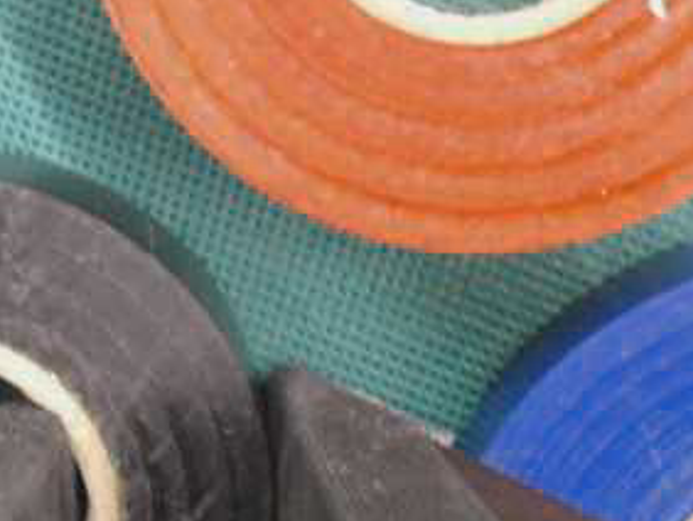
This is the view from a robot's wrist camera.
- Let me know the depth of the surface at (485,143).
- Approximately 15 cm.
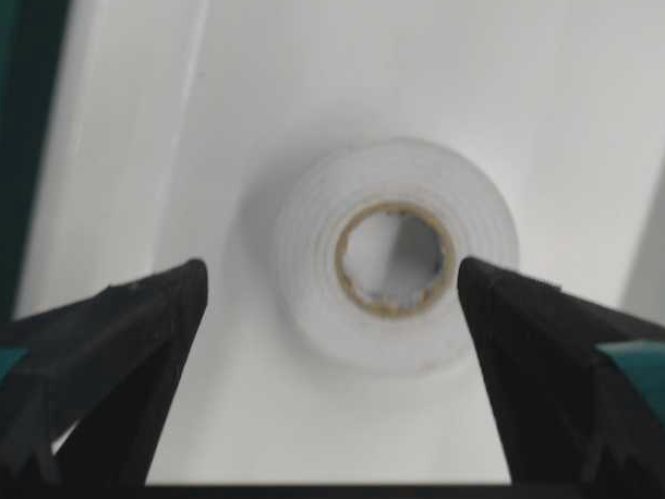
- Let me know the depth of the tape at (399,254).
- Approximately 22 cm.
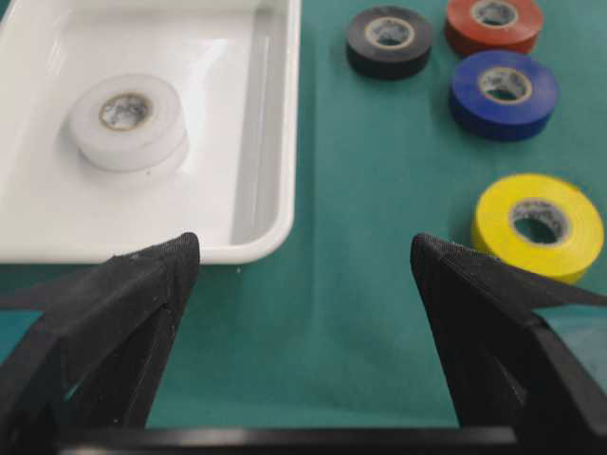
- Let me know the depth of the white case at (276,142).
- Approximately 39 cm.
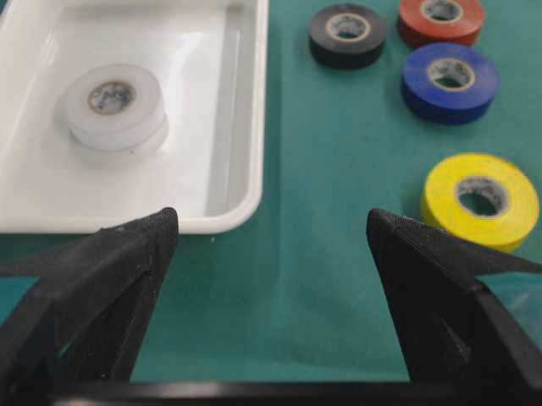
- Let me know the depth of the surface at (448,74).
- Approximately 45 cm.
